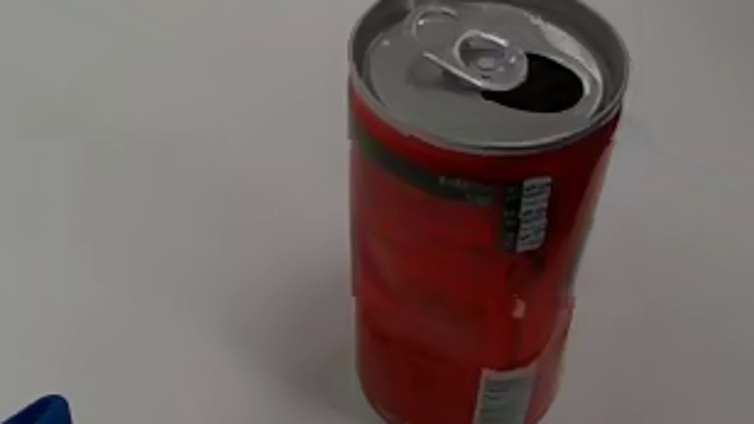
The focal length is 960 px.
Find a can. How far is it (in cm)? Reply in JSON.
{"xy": [478, 148], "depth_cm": 16.5}
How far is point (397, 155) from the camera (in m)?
0.173
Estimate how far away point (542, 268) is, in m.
0.188
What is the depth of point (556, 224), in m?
0.180
